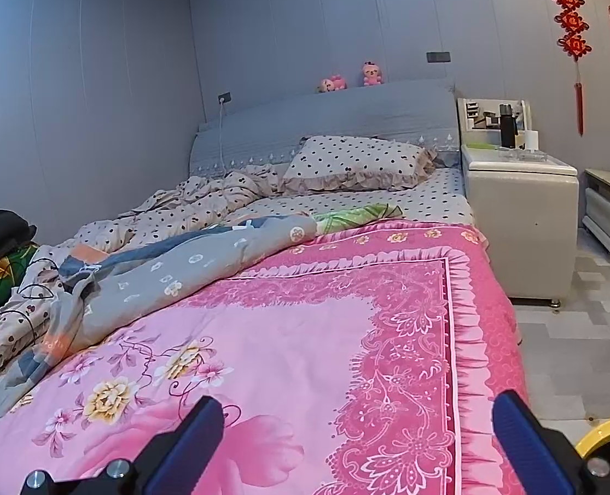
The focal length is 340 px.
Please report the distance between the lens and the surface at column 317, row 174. 1767 mm or so.
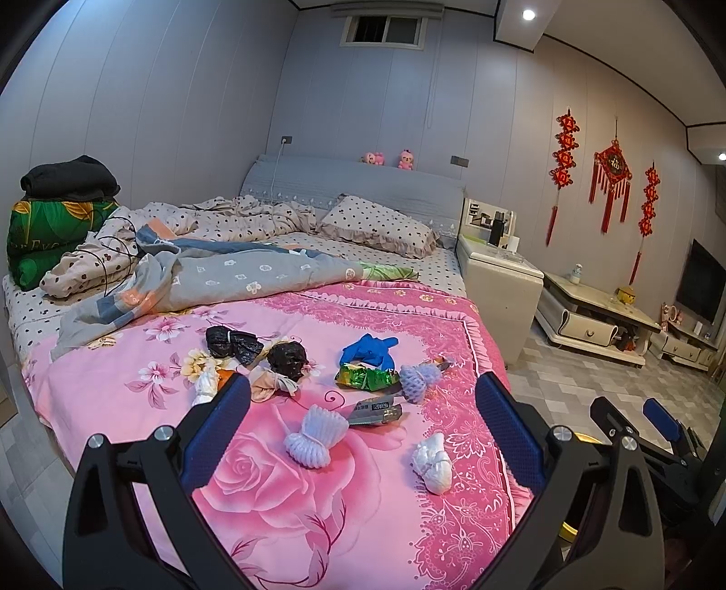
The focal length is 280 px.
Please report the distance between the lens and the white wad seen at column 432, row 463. 279 mm or so.
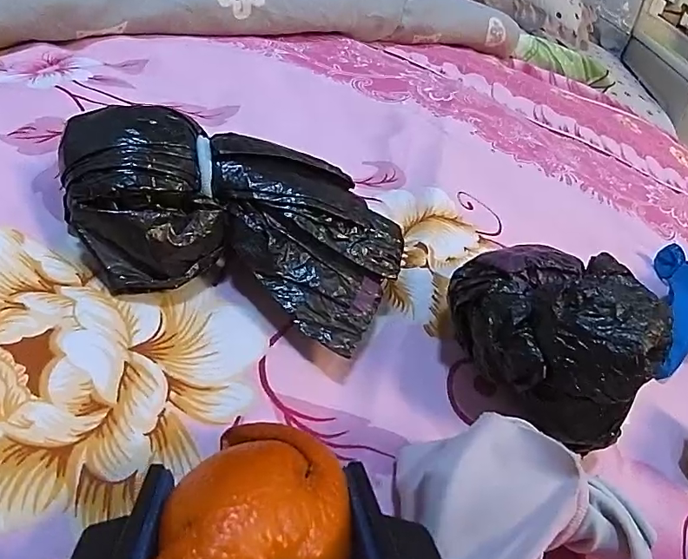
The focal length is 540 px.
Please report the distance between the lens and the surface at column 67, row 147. 158 mm or so.
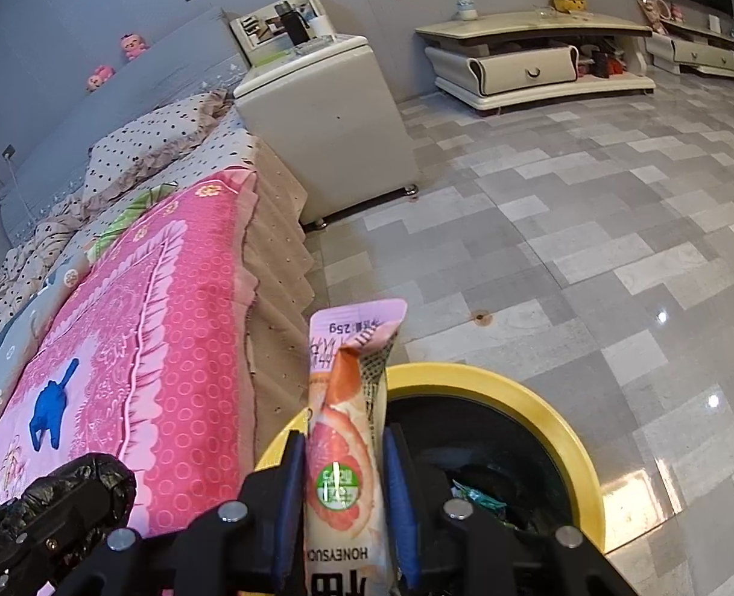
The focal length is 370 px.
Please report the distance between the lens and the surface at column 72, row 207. 1407 mm or so.
